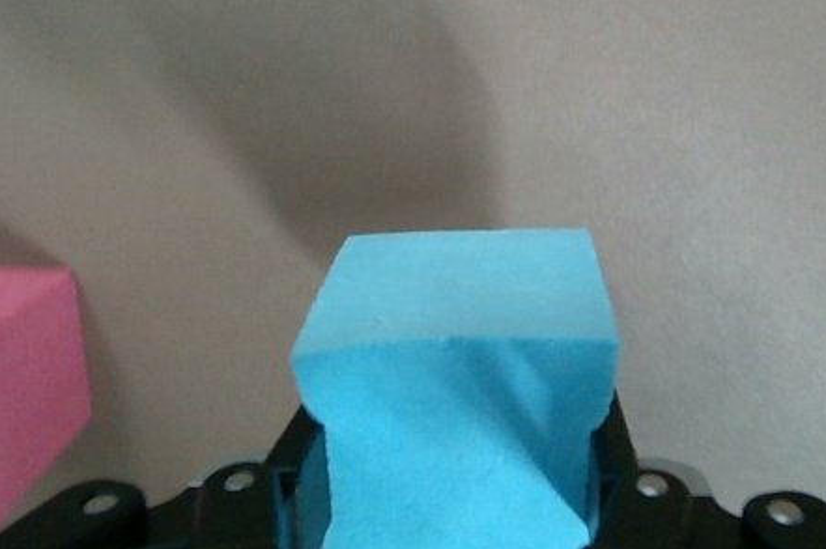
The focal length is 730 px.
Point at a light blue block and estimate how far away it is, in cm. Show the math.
Pixel: (456, 350)
Opposite edges: (319, 420), (605, 413)
Span in the image = √((605 − 319)² + (420 − 413)²) = 286 px
True span ≈ 5.4 cm
Distance = focal length × true span / span in the image = 730 × 5.4 / 286 = 13.8 cm
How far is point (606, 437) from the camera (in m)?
0.134
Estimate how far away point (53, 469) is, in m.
0.273
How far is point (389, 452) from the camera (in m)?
0.137
